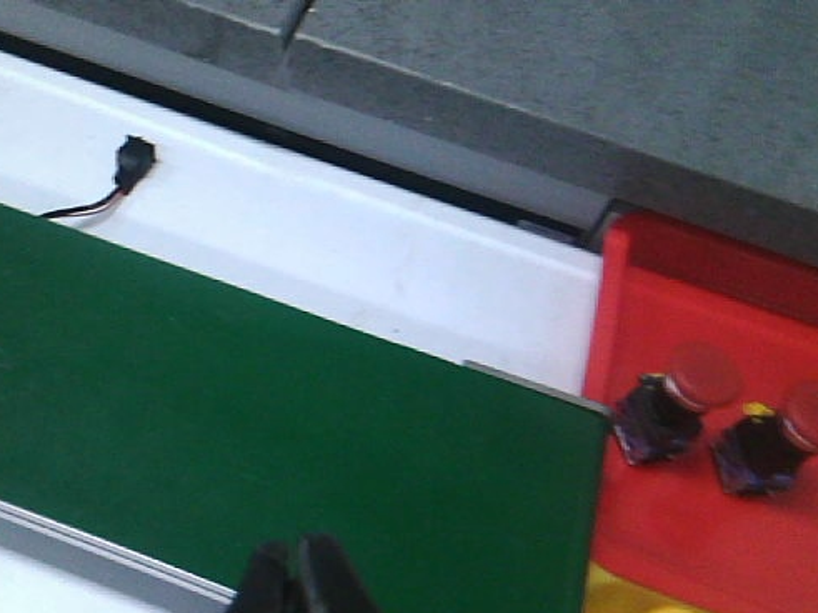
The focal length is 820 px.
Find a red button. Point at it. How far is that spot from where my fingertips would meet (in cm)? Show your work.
Where the fingertips would meet: pixel (312, 605), depth ≈ 11.7 cm
Red button: pixel (705, 375), depth ≈ 41.5 cm
Ahead = object depth − fingertip depth = 41.5 − 11.7 = 29.8 cm
Right of the fingertips ≈ 20.5 cm
Down from the fingertips ≈ -3.4 cm
Distance = √(ahead² + right² + down²) = √(29.8² + 20.5² + (-3.4)²) = 36.3 cm
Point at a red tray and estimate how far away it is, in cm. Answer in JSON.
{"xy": [747, 558], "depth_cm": 44.5}
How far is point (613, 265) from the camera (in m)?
0.509
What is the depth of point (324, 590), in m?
0.095
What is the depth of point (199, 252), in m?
0.518
